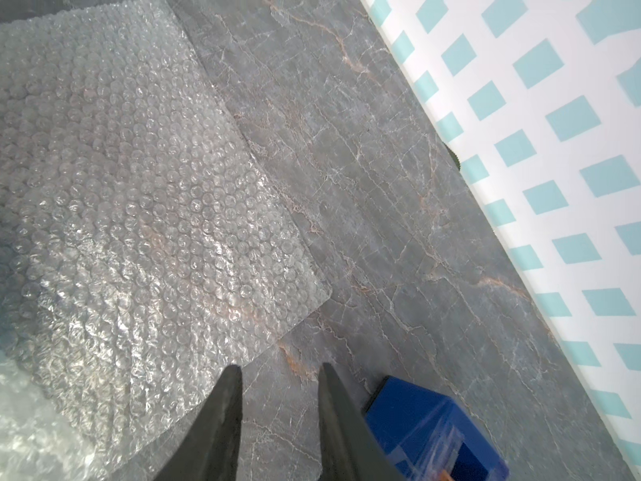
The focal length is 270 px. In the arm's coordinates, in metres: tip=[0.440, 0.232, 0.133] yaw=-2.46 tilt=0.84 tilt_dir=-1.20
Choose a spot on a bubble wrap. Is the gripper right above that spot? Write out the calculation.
Bubble wrap: pixel (118, 179)
Spot straight below the gripper: (231, 355)
Gap right in the picture ~ -0.096 m
Gap up in the picture ~ 0.119 m
Picture right, in the arm's axes = (cos(yaw), sin(yaw)) = (cos(-2.46), sin(-2.46)) = (-0.777, -0.630)
Picture up, in the arm's axes = (-sin(yaw), cos(yaw)) = (0.630, -0.777)
Move = gap right * picture right + gap up * picture up = -0.096 * (-0.777, -0.630) + 0.119 * (0.630, -0.777) = (0.150, -0.032) m
Goal = tip + move = (0.440, 0.232) + (0.150, -0.032) = (0.590, 0.200) m
Distance to move = sqrt(0.150**2 + (-0.032)**2) = 0.153 m
Lined up (within 0.02 m)? 0.153 >= 0.02, so no
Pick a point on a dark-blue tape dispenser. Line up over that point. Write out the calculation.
Dark-blue tape dispenser: pixel (431, 429)
Spot straight below the gripper: (231, 355)
Gap right in the picture ~ 0.119 m
Gap up in the picture ~ -0.037 m
Picture right, in the arm's axes = (cos(yaw), sin(yaw)) = (cos(-2.46), sin(-2.46)) = (-0.777, -0.630)
Picture up, in the arm's axes = (-sin(yaw), cos(yaw)) = (0.630, -0.777)
Move = gap right * picture right + gap up * picture up = 0.119 * (-0.777, -0.630) + (-0.037) * (0.630, -0.777) = (-0.116, -0.046) m
Goal = tip + move = (0.440, 0.232) + (-0.116, -0.046) = (0.324, 0.186) m
Distance to move = sqrt((-0.116)**2 + (-0.046)**2) = 0.125 m
Lined up already (within 0.02 m)? 0.125 >= 0.02, so no
